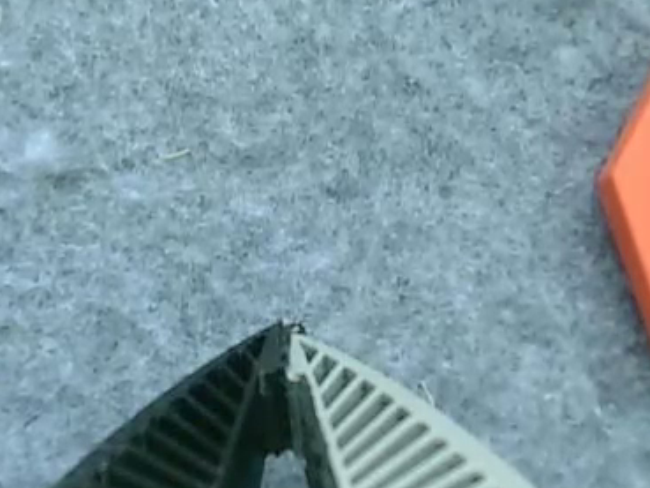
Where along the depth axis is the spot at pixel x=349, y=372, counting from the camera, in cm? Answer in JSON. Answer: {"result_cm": 11.5}
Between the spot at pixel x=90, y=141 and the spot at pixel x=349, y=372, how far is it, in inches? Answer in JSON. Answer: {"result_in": 2.5}
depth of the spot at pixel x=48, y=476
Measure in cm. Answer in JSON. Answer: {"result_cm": 13.5}
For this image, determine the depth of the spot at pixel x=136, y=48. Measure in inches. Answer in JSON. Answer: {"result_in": 5.5}
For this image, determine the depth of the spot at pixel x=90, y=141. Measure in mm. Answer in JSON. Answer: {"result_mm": 139}
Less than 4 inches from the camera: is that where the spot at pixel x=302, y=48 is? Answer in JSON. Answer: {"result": false}
